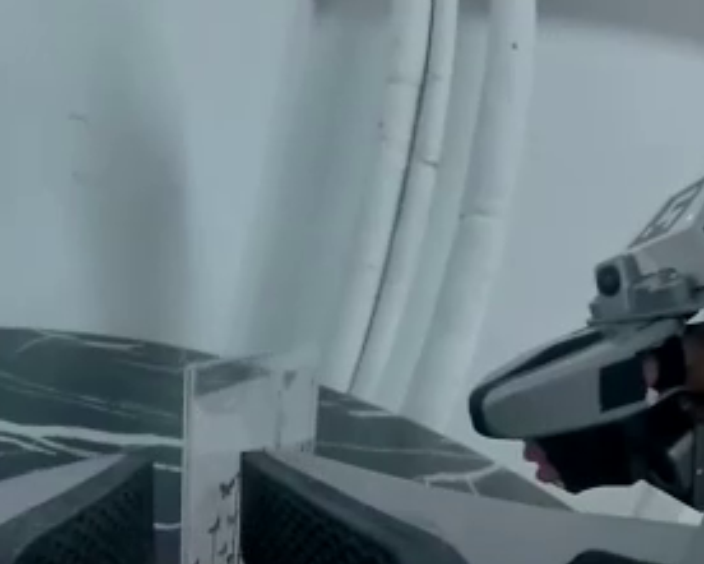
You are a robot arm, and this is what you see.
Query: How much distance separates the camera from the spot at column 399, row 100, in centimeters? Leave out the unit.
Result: 68.7
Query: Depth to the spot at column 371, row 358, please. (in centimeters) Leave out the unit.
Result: 72.2
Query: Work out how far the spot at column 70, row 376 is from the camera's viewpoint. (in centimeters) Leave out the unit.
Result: 30.4
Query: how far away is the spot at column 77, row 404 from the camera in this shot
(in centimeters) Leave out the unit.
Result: 26.6
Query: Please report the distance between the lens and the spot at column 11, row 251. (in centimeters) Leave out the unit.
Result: 32.8
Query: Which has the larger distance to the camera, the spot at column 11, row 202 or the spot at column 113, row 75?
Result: spot at column 113, row 75
